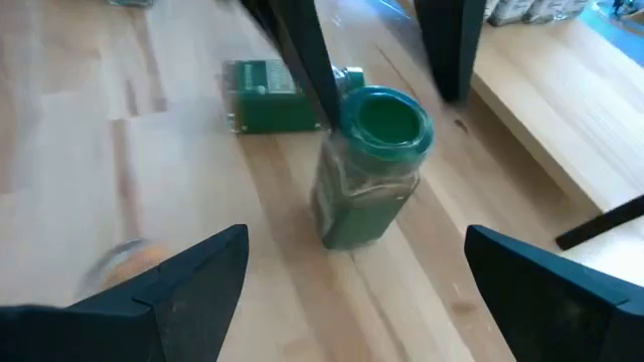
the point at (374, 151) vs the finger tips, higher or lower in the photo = higher
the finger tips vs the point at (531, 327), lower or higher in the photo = higher
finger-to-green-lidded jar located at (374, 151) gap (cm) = 4.2
